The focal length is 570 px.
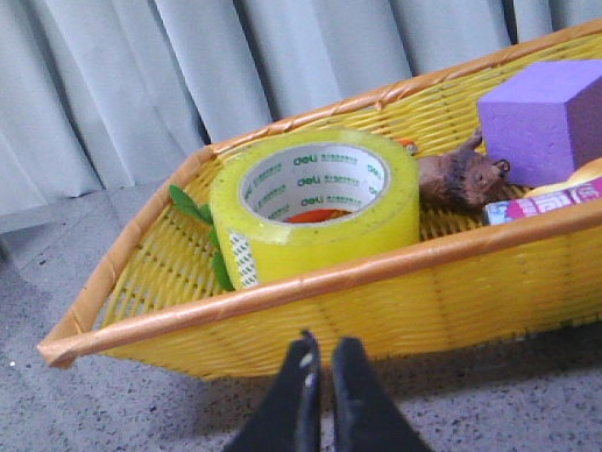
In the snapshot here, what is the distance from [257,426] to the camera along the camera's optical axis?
81 mm

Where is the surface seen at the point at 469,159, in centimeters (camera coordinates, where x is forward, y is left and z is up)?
(34.4, -10.3, 4.1)

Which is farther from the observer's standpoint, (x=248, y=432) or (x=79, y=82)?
(x=79, y=82)

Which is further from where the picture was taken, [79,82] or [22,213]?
[22,213]

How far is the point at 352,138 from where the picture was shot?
1.045 feet

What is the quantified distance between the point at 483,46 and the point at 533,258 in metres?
0.436

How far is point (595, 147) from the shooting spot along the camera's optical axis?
325mm

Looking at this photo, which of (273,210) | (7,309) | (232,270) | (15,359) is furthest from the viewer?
(7,309)

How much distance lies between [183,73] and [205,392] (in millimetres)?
423

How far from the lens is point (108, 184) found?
2.384ft

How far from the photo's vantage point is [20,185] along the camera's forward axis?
74.2 cm

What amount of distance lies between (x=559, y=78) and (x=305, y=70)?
0.330 metres

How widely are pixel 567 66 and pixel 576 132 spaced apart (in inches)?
2.21

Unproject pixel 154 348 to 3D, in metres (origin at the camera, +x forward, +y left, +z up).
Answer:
(0.238, 0.060, -0.051)

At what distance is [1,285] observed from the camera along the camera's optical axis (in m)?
0.514

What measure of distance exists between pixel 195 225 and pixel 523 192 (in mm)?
213

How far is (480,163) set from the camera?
33.7 cm

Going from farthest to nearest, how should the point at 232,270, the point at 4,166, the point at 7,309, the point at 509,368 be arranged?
1. the point at 4,166
2. the point at 7,309
3. the point at 232,270
4. the point at 509,368

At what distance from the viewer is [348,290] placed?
0.207 meters

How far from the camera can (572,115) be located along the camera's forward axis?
1.010ft

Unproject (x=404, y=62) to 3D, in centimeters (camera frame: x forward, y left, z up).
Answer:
(59.7, -10.9, 17.2)

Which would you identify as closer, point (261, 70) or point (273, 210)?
point (273, 210)

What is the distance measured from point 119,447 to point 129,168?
1.559 ft
